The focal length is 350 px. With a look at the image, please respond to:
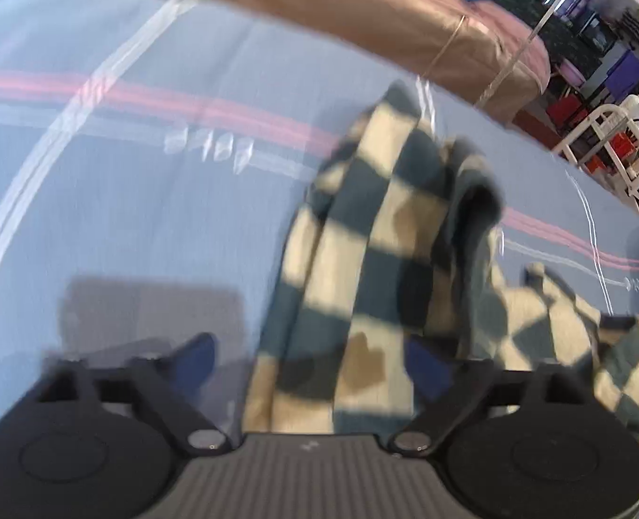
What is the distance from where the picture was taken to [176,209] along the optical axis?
198mm

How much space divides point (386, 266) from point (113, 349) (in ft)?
0.534

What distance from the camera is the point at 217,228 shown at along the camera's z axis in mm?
203

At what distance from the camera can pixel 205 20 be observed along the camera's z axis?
0.972 ft

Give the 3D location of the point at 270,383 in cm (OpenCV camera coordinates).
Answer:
(-2.4, 6.2, 16.7)

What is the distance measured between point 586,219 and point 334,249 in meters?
0.416

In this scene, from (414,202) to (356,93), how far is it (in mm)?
154

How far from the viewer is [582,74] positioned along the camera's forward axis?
7.699 ft

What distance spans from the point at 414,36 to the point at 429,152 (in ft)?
2.840

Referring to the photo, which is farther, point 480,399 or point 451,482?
point 480,399

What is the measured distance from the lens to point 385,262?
0.215 meters

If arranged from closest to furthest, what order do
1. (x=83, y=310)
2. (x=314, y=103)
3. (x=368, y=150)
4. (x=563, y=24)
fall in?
(x=83, y=310)
(x=368, y=150)
(x=314, y=103)
(x=563, y=24)

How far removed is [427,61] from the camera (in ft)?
3.016

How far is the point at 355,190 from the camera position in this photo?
0.225 m

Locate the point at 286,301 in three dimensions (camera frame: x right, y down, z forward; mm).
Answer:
(-18, 23, 189)

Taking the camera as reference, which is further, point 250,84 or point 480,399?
point 250,84

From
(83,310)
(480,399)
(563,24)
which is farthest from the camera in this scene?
(563,24)

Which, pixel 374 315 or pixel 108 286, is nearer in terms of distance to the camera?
pixel 108 286

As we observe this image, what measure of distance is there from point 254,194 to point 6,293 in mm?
168

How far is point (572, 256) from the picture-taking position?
335 mm

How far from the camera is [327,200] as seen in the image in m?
0.227

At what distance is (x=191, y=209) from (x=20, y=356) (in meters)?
0.134

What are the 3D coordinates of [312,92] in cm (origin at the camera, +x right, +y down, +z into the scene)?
(-0.6, -15.3, 29.5)
